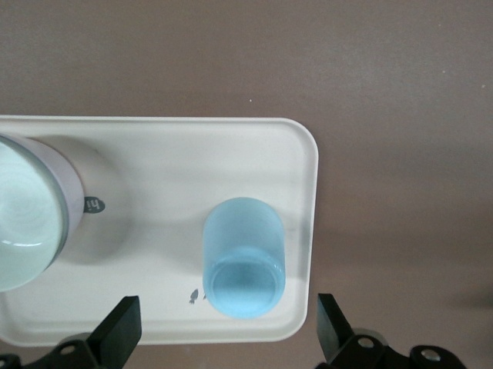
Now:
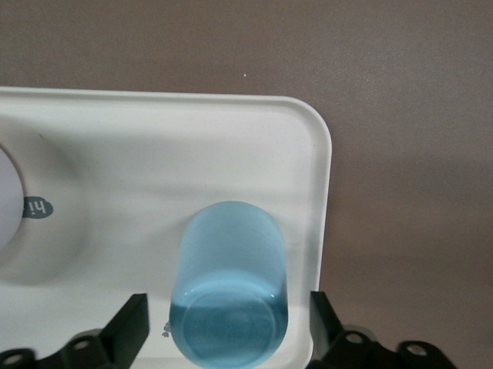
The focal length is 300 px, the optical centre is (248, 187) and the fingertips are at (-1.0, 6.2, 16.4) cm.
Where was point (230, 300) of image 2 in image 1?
[244, 267]
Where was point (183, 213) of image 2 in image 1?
[204, 207]
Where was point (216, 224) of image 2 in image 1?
[231, 215]
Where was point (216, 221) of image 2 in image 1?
[231, 213]
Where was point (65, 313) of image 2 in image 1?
[114, 286]
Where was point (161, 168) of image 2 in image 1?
[187, 173]
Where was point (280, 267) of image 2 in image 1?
[279, 245]
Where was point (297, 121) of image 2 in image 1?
[292, 135]
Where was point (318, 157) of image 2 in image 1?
[308, 162]
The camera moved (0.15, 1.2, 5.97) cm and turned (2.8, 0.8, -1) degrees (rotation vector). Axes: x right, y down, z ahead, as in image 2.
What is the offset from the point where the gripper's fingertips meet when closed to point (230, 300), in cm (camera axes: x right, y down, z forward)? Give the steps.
In image 1: (244, 267)
Lens distortion: small
With the camera's turn undone = (244, 267) rotated by (-2.8, -0.8, 1) degrees = (238, 283)
Shift in y = 283 − 300 = -17 px
Pixels from centre = 283 − 187 = 96 px
Depth = (focal length × move down − pixels from centre × move ahead) / shift = (300 × 1.2 − 96 × 5.97) / (-17) = (360 − 573.12) / (-17) = -213.12 / (-17) = 12.5 cm
Right of the camera = (x − centre x) × depth / focal length = (230 − 248) × 12.5 / 300 = -0.8 cm
Down from the camera = (y − centre y) × depth / focal length = (300 − 187) × 12.5 / 300 = 4.7 cm
Offset = (right, down, depth) − fingertips = (-0.8, 4.7, 12.5) − (-1.0, 6.2, 16.4) = (0.2, -1.5, -3.9) cm
Would the fingertips close on that exact spot? no
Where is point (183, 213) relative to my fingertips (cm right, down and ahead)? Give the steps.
In image 1: (204, 207)
Lens distortion: small
With the camera's turn undone = (204, 207) rotated by (-2.8, -0.8, 1) degrees = (199, 221)
Shift in x = 199 − 183 = 16 px
Pixels from centre = 199 − 248 = -49 px
Depth = (focal length × move right − pixels from centre × move ahead) / shift = (300 × 0.15 − (-49) × 5.97) / 16 = (45 − (-292.53)) / 16 = 337.53 / 16 = 21.1 cm
Right of the camera = (x − centre x) × depth / focal length = (183 − 248) × 21.1 / 300 = -4.6 cm
Down from the camera = (y − centre y) × depth / focal length = (213 − 187) × 21.1 / 300 = 1.8 cm
Offset = (right, down, depth) − fingertips = (-4.6, 1.8, 21.1) − (-1.0, 6.2, 16.4) = (-3.6, -4.4, 4.7) cm
Would the fingertips close on that exact spot? no
